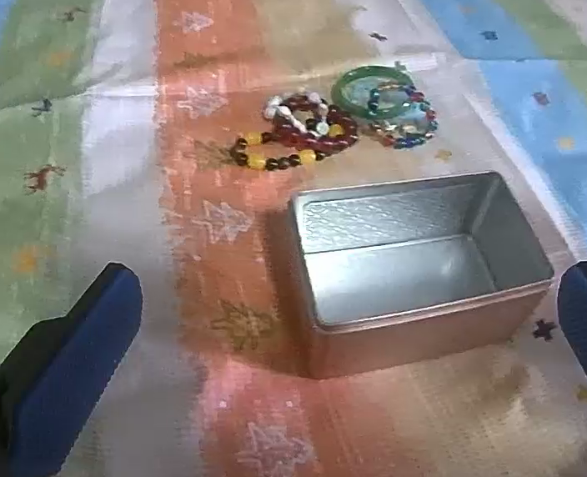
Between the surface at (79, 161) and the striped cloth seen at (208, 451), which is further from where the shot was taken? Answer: The surface at (79, 161)
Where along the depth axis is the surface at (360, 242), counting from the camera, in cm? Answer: 34.2 centimeters
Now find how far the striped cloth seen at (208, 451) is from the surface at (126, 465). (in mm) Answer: 45 millimeters
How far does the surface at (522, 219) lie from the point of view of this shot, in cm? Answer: 29.2 centimeters
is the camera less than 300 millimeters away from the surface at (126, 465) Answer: Yes
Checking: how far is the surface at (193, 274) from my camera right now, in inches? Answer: 12.8 inches
